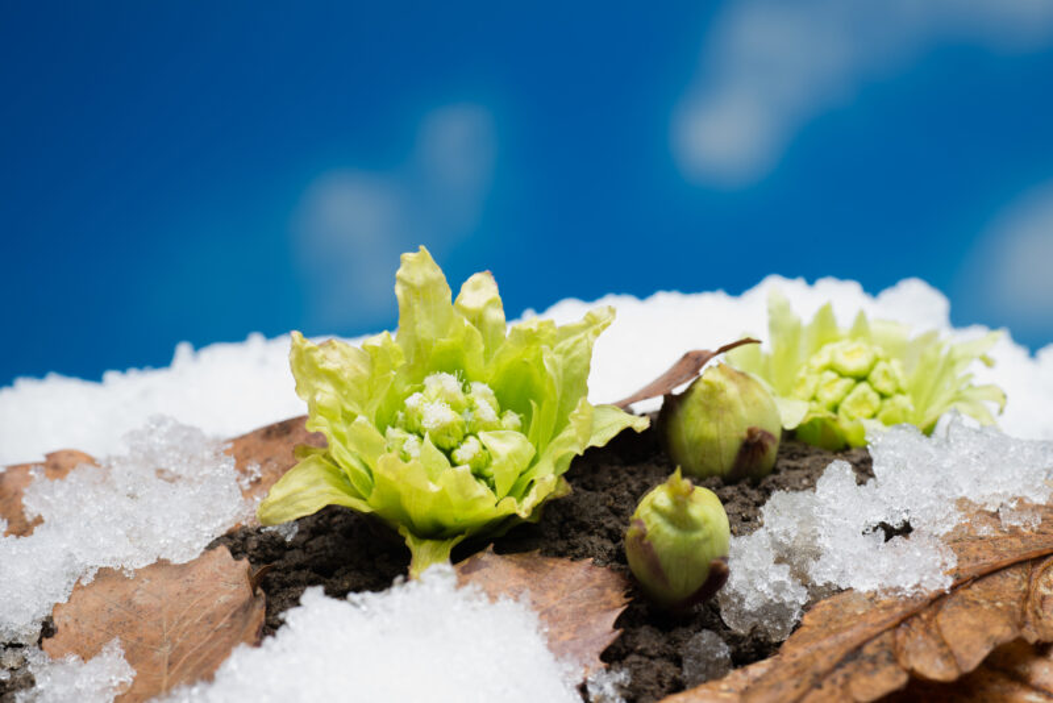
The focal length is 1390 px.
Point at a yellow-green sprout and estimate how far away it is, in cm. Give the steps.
Location: (445, 416)
Opposite edges: (261, 503), (587, 369)
Size in the image = √((587 − 261)² + (503 − 369)²) = 352 px
True size ≈ 7.8 cm
Depth = focal length × true size / size in the image = 1390 × 7.8 / 352 = 30.8 cm
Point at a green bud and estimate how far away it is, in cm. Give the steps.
Location: (678, 544)
Opposite edges: (678, 469), (679, 608)
Size in the image = √((679 − 678)² + (608 − 469)²) = 139 px
True size ≈ 2.8 cm
Depth = focal length × true size / size in the image = 1390 × 2.8 / 139 = 28.0 cm
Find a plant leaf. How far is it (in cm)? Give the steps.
Location: (557, 599)
Opposite edges: (473, 556), (620, 632)
Size in the image = √((620 − 473)² + (632 − 556)²) = 165 px
True size ≈ 3.4 cm
Depth = focal length × true size / size in the image = 1390 × 3.4 / 165 = 28.6 cm
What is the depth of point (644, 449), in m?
0.366
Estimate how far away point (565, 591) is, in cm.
28.7
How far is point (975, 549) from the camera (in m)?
0.305
